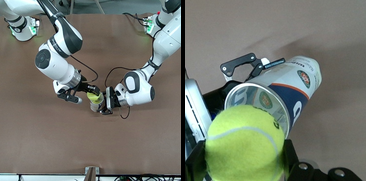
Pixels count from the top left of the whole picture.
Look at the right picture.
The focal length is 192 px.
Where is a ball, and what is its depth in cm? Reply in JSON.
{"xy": [244, 156], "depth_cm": 12.7}
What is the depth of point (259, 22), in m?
0.392
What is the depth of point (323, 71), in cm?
35.6
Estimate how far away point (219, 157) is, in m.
0.129
